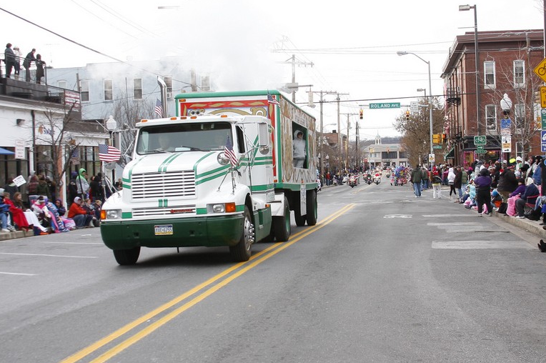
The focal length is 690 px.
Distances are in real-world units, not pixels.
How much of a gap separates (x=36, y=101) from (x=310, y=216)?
55.1 ft

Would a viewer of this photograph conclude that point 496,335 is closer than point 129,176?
Yes

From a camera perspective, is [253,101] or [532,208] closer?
[253,101]

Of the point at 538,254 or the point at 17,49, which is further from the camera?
the point at 17,49

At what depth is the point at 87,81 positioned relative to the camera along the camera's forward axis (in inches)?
1941

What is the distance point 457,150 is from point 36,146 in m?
47.0

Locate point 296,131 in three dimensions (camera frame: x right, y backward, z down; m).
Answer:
(0.63, -18.32, -1.32)

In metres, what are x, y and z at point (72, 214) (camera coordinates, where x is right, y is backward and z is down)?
(-6.78, -23.20, 1.10)

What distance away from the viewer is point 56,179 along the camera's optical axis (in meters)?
27.6

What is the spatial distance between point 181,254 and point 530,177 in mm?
13071

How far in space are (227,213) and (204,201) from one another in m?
0.45

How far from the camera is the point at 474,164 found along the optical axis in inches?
1857

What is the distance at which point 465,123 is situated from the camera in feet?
204

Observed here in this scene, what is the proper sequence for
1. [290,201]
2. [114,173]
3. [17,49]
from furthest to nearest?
1. [114,173]
2. [17,49]
3. [290,201]

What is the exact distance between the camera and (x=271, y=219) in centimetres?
1497

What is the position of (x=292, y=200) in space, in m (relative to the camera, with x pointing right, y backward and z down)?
(0.51, -18.01, 0.49)

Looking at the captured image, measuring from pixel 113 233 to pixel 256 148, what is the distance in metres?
3.59

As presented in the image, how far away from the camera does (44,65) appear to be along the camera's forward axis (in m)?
31.9

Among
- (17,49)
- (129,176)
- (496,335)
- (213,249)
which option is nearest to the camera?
(496,335)

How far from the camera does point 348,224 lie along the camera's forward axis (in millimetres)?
21266

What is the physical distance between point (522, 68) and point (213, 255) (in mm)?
47664

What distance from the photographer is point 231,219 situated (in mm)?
11586

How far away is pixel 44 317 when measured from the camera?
807 cm
